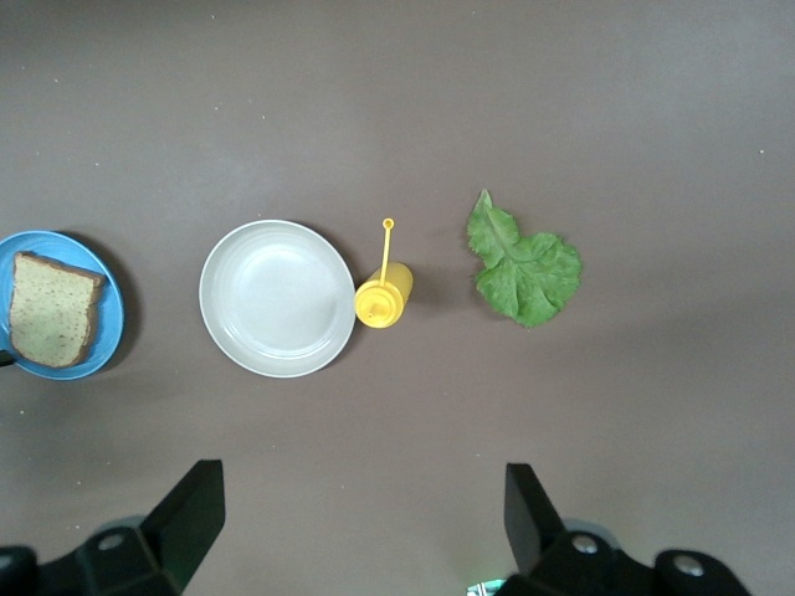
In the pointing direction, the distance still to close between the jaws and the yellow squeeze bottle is 288 mm.
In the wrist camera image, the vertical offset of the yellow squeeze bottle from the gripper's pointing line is 29 mm up.
